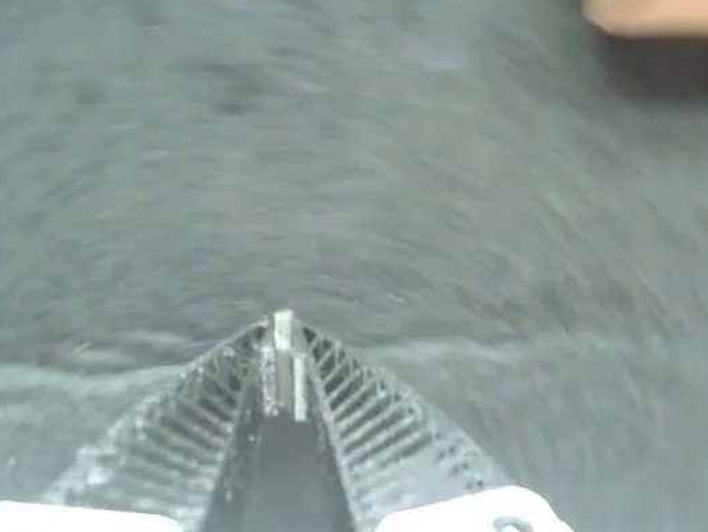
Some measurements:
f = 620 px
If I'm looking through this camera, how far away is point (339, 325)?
Around 13.1 cm.
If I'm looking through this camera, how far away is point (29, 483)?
Around 12.8 cm.
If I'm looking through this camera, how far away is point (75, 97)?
Around 12.7 cm.
